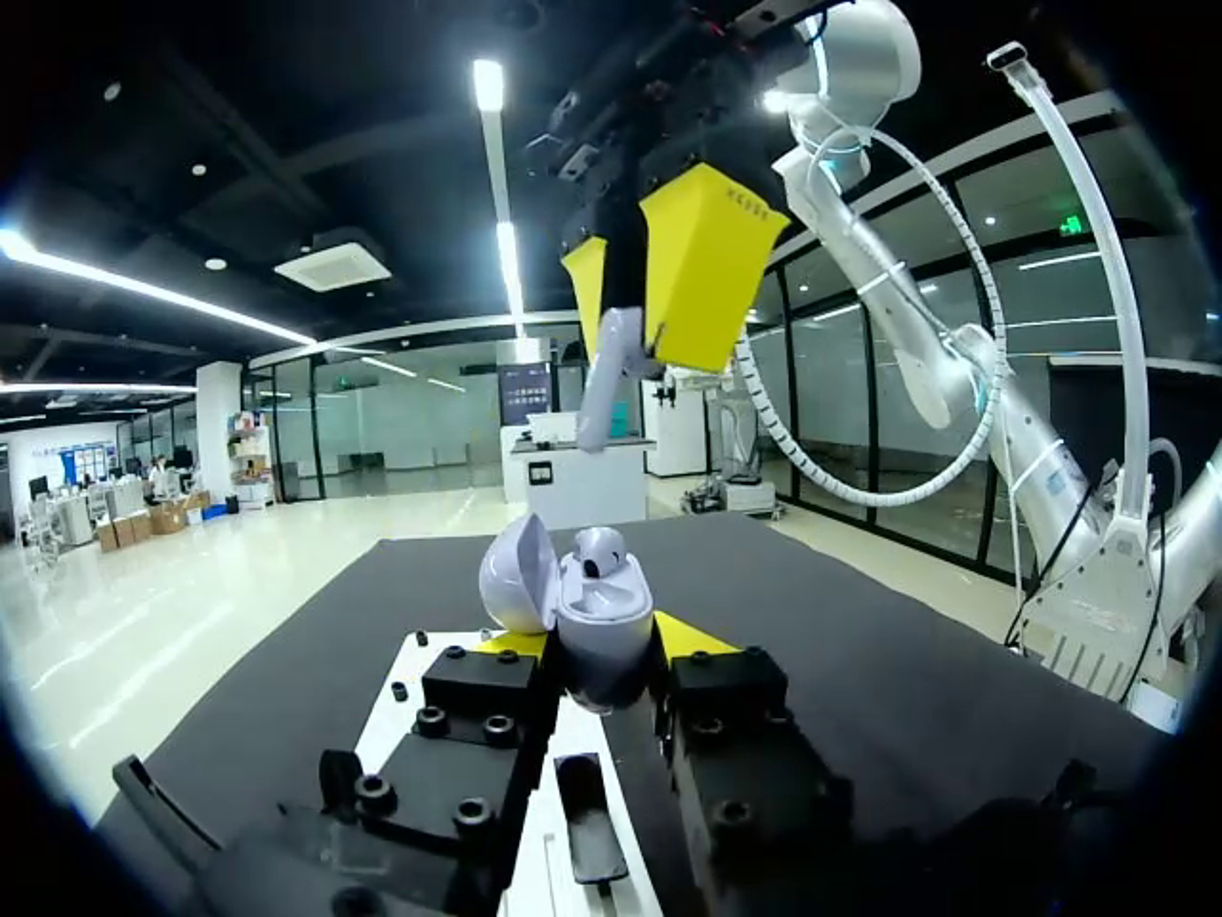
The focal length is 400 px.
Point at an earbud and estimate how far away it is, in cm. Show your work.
Pixel: (600, 553)
Opposite edges: (573, 553), (625, 553)
Size in the image = 625 − 573 = 52 px
Actual size ≈ 1.5 cm
Distance = focal length × actual size ÷ size in the image = 400 × 1.5 ÷ 52 = 11.5 cm
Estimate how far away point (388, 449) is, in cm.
452.2
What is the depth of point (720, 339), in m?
0.074
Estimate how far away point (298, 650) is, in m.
0.266
